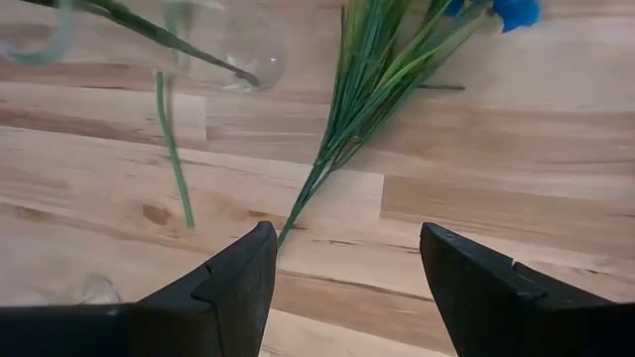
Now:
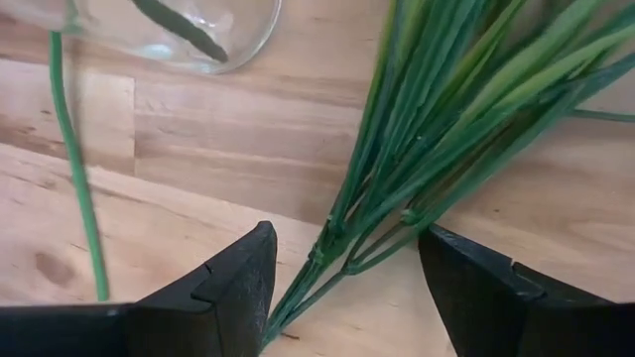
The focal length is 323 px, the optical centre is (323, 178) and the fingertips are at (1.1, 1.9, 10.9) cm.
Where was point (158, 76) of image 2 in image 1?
[219, 95]
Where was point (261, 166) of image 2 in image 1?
[281, 137]
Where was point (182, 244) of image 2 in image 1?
[236, 187]
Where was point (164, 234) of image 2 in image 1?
[226, 182]
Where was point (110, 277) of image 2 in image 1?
[193, 213]
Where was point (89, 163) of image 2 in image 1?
[179, 146]
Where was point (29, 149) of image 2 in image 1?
[138, 142]
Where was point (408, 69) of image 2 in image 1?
[349, 72]
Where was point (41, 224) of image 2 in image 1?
[146, 187]
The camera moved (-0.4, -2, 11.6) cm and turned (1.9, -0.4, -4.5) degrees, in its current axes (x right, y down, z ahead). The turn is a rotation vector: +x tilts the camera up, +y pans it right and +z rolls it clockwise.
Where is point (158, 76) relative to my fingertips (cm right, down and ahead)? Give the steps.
Same point in image 1: (219, 95)
Lens distortion: small
With the camera's turn undone = (219, 95) rotated by (-1.9, 0.4, 4.5) degrees = (229, 99)
Shift in x = 229 - 158 = 71 px
Pixels from centre = 229 - 323 = -94 px
Depth = (focal length × move right - pixels from centre × move ahead) / shift = (323 × (-0.4) - (-94) × 11.6) / 71 = (-129.2 - (-1090.4)) / 71 = 961.2 / 71 = 13.5 cm
Right of the camera = (x - centre x) × depth / focal length = (158 - 323) × 13.5 / 323 = -6.9 cm
Down from the camera = (y - centre y) × depth / focal length = (76 - 178) × 13.5 / 323 = -4.3 cm
Offset = (right, down, depth) - fingertips = (-6.9, -4.3, 13.5) - (1.1, 1.9, 10.9) = (-8.0, -6.2, 2.6) cm
Between the fingers? no
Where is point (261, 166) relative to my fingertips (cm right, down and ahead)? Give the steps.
Same point in image 1: (281, 137)
Lens distortion: small
With the camera's turn undone = (281, 137) rotated by (-1.9, 0.4, 4.5) degrees = (286, 145)
Shift in x = 286 - 261 = 25 px
Pixels from centre = 286 - 323 = -37 px
Depth = (focal length × move right - pixels from centre × move ahead) / shift = (323 × (-0.4) - (-37) × 11.6) / 25 = (-129.2 - (-429.2)) / 25 = 300 / 25 = 12.0 cm
Right of the camera = (x - centre x) × depth / focal length = (261 - 323) × 12.0 / 323 = -2.3 cm
Down from the camera = (y - centre y) × depth / focal length = (166 - 178) × 12.0 / 323 = -0.4 cm
Offset = (right, down, depth) - fingertips = (-2.3, -0.4, 12.0) - (1.1, 1.9, 10.9) = (-3.4, -2.3, 1.1) cm
Between the fingers? no
